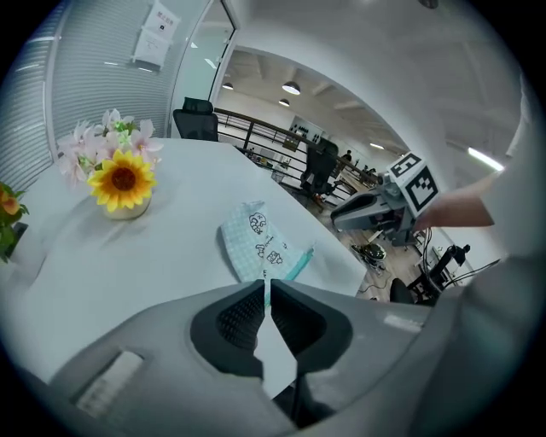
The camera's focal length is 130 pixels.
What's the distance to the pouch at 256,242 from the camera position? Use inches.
8.6 inches
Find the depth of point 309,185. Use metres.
2.021 metres
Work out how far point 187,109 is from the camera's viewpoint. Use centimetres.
92.6 centimetres
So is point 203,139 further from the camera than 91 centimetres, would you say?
yes
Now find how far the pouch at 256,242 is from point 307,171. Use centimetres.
203.2 centimetres
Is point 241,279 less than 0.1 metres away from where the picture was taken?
no
